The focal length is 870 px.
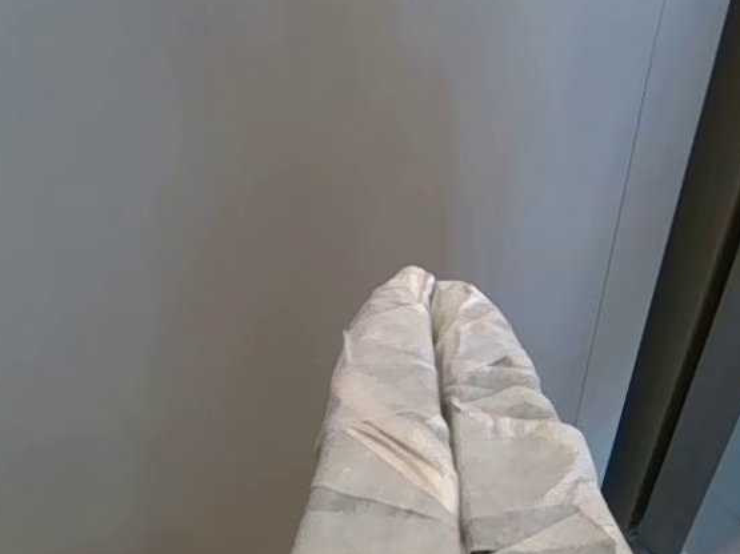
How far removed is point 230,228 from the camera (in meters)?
0.37

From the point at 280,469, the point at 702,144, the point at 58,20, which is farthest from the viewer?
the point at 702,144

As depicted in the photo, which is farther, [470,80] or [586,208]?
[586,208]

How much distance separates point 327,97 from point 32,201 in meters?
0.13

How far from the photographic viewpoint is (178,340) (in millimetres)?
386

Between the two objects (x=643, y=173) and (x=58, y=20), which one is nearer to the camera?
(x=58, y=20)

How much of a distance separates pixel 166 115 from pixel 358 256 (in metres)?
0.14

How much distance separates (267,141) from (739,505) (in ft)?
2.39

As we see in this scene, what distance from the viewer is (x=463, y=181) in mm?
457

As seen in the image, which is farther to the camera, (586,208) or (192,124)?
(586,208)

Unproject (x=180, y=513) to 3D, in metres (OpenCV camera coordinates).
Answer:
(-0.102, 0.126, 0.454)

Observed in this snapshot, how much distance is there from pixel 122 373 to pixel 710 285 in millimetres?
483

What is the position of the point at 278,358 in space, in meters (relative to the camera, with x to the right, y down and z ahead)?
(-0.047, 0.042, 0.437)

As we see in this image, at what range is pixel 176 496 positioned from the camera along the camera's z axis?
17.46 inches

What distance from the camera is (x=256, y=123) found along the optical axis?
353mm

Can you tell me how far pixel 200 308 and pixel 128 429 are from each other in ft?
0.22

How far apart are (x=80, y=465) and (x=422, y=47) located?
0.24 m

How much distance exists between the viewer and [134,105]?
31.4 centimetres

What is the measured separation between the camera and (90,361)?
361 millimetres

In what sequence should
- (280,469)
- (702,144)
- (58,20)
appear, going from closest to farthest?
(58,20) < (280,469) < (702,144)

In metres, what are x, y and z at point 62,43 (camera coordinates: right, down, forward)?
(-0.100, -0.075, 0.286)

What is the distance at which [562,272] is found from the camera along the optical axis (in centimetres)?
57.1

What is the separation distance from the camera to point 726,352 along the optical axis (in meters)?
0.70
